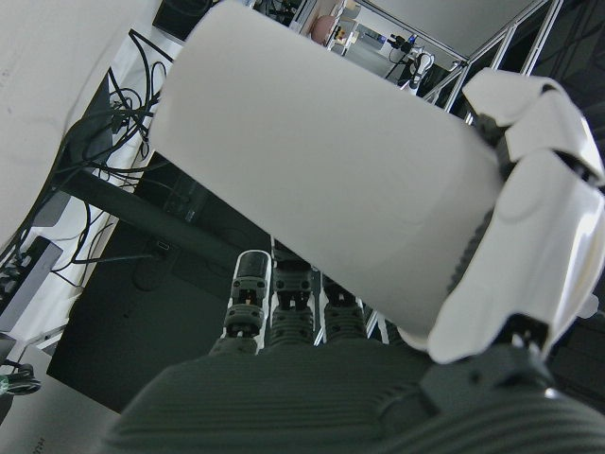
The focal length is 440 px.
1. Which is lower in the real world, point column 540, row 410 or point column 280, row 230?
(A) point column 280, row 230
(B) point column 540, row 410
(A)
